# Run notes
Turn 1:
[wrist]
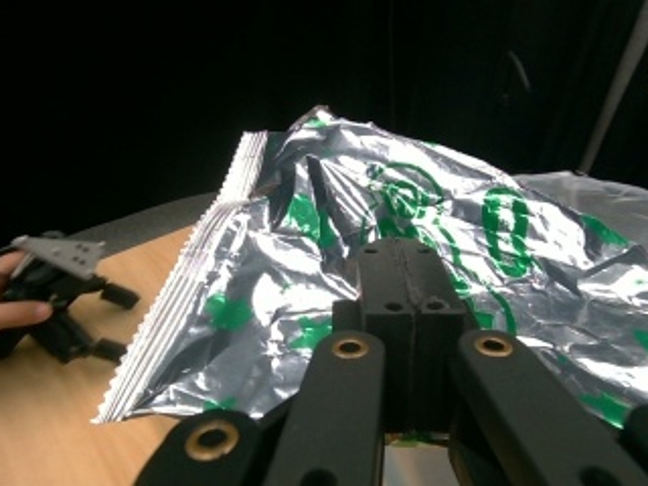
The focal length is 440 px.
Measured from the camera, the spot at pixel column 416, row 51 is 1.54 m away.
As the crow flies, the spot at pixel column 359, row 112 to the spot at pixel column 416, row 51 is 0.30 m.
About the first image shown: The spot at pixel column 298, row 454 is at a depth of 0.05 m.
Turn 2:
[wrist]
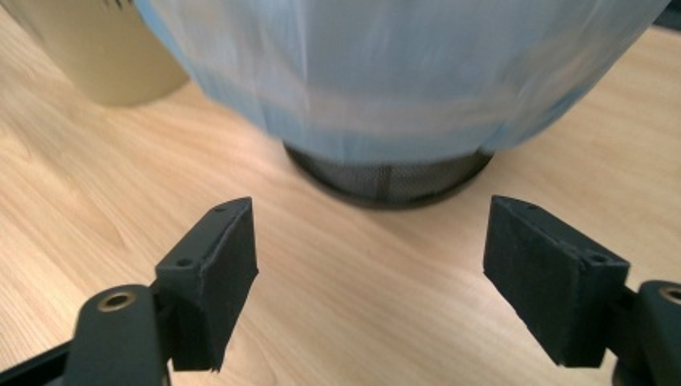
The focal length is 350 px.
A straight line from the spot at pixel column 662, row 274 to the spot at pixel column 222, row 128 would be 0.36 m long.
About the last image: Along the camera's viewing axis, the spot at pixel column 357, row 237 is 0.26 m out.
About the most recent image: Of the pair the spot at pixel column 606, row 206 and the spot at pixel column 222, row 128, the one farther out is the spot at pixel column 222, row 128.
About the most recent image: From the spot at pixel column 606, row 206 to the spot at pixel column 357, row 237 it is 0.19 m.
